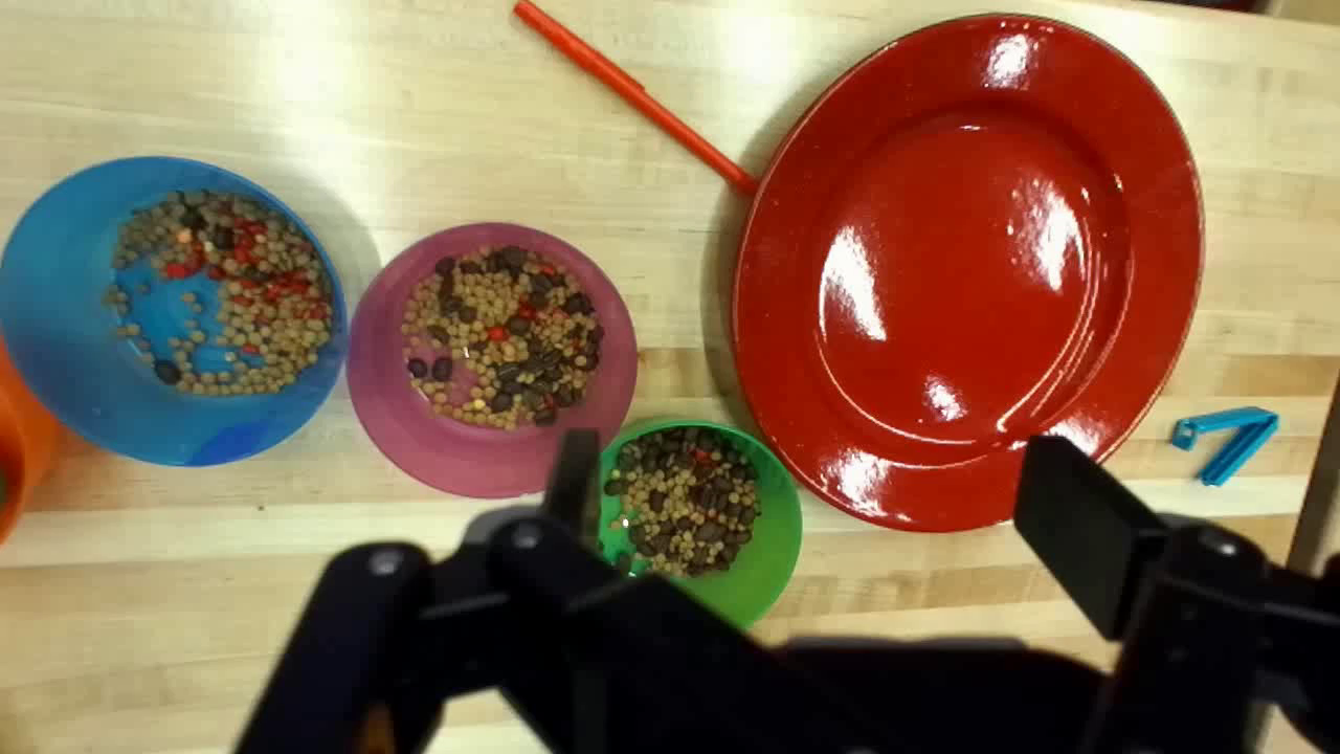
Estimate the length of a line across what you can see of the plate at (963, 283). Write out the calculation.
True span ≈ 25.1 cm
Edge pixels: (747, 404), (1184, 136)
Span in the image = sqrt((1184 - 747)^2 + (404 - 136)^2) = 513 px
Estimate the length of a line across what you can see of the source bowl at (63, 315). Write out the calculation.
True span ≈ 12.0 cm
Edge pixels: (174, 158), (174, 466)
Span in the image = 466 - 158 = 308 px
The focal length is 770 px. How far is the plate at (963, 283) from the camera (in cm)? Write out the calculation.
Distance = focal length * true span / span in the image = 770 * 25.1 / 513 = 37.7 cm
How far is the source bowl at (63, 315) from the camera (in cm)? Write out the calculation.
Distance = focal length * true span / span in the image = 770 * 12.0 / 308 = 30.0 cm
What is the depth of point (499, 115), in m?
0.336
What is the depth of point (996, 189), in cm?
38.3
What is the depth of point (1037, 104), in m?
0.365
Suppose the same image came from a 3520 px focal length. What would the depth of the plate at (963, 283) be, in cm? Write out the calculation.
Distance = focal length * true span / span in the image = 3520 * 25.1 / 513 = 172.2 cm
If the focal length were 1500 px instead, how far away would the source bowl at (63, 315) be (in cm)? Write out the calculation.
Distance = focal length * true span / span in the image = 1500 * 12.0 / 308 = 58.4 cm
